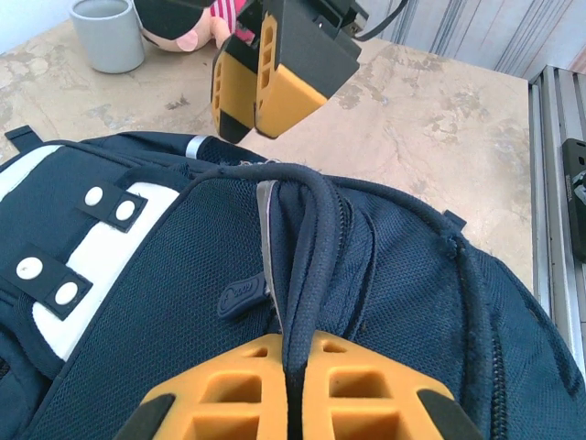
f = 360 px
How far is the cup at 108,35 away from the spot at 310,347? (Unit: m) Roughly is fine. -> Roughly 0.49 m
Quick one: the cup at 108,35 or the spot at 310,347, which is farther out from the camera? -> The cup at 108,35
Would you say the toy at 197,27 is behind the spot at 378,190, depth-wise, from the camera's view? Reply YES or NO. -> YES
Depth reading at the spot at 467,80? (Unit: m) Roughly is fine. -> Roughly 0.54 m
